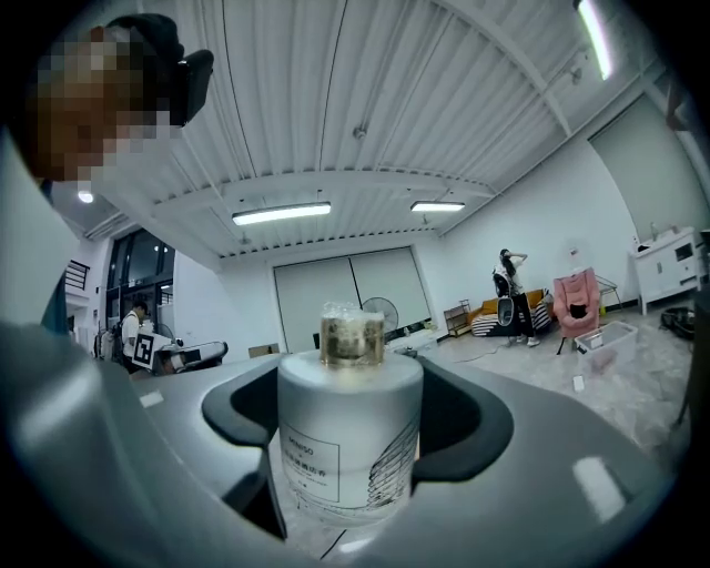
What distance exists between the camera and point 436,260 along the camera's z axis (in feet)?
14.490

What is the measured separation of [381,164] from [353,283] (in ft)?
8.582

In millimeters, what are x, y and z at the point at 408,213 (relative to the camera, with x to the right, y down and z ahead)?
(1146, -1392, 3325)

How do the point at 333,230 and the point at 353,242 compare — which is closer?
the point at 333,230

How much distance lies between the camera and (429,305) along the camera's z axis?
414.8cm

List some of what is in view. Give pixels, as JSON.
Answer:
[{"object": "container", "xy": [350, 427]}]

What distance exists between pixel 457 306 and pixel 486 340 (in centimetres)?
150.1

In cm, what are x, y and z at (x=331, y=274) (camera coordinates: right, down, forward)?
(-54.8, -11.1, 389.2)

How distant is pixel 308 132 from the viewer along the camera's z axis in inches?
50.45

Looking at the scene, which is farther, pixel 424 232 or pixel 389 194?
pixel 424 232

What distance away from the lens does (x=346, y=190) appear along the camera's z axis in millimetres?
2272

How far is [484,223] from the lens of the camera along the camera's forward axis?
3242 mm

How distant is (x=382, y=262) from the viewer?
13.937ft

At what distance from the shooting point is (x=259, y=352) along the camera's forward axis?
9.505 ft

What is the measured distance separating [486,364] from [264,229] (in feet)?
13.693

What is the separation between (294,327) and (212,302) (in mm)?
1924

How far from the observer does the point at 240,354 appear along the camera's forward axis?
9.614 ft
